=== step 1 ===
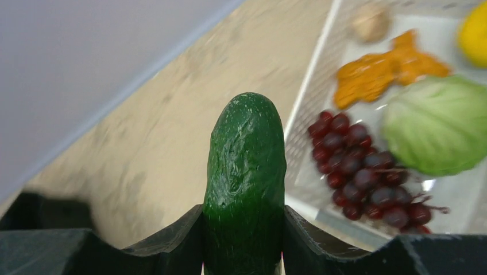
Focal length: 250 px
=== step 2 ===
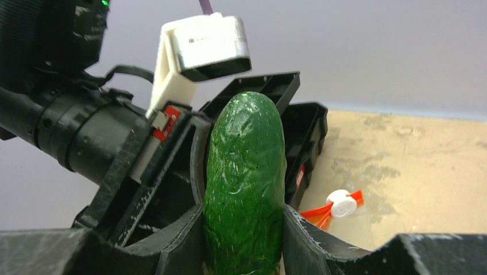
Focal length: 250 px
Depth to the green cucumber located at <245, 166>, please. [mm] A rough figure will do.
114 mm.
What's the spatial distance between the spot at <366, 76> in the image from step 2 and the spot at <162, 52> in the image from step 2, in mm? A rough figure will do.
574 mm.
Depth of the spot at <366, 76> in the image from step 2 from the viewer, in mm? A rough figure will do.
595 mm.
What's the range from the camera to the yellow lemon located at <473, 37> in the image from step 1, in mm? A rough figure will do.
248 mm.
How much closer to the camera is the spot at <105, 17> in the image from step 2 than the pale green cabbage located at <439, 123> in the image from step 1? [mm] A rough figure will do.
65 mm.
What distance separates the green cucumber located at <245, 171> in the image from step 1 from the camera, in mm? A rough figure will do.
112 mm.
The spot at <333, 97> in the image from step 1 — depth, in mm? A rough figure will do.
333 mm.
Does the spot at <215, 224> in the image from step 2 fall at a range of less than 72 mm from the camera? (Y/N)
N.
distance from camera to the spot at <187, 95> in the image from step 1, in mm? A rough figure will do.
466 mm.
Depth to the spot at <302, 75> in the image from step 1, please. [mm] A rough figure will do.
374 mm.
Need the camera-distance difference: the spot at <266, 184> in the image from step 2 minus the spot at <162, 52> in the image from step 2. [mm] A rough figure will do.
-25 mm.
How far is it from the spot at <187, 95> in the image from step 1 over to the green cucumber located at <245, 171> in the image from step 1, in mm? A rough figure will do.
384 mm.
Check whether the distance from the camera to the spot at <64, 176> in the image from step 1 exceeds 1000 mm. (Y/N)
N.
